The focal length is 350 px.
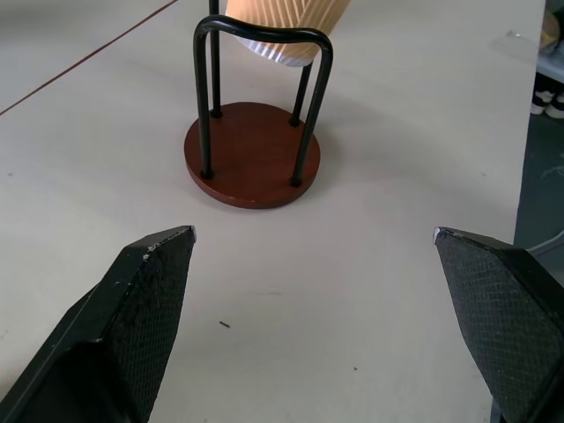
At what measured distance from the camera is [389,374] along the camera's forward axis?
0.677 ft

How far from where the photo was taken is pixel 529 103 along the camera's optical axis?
0.367 metres

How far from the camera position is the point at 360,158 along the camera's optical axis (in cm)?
28.7

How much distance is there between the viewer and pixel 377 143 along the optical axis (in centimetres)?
29.8

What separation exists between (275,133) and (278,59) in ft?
0.323

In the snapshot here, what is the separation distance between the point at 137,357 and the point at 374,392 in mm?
176

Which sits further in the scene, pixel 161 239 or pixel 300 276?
pixel 300 276

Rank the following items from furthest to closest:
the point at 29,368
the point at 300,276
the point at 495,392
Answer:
1. the point at 300,276
2. the point at 495,392
3. the point at 29,368

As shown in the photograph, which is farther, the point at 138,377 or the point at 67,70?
the point at 67,70

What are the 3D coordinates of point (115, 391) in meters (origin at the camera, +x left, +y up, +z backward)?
(0.029, -0.031, -0.060)

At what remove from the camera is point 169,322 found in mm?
82

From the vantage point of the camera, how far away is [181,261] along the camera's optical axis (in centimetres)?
9.3

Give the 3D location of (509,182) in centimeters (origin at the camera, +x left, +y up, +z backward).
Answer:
(-19.8, 2.6, -29.9)

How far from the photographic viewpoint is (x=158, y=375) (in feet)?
0.248

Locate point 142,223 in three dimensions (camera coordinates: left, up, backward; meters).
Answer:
(0.093, -0.007, -0.232)

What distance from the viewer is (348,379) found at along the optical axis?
0.663 ft

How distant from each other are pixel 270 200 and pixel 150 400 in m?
0.182

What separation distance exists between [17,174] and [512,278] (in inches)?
11.29

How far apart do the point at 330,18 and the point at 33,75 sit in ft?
0.828

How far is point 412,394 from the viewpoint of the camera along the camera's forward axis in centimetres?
20.2

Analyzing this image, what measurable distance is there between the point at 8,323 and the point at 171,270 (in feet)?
0.564

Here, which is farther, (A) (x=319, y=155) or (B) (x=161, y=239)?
(A) (x=319, y=155)

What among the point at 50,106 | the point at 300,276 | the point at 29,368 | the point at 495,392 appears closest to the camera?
the point at 29,368
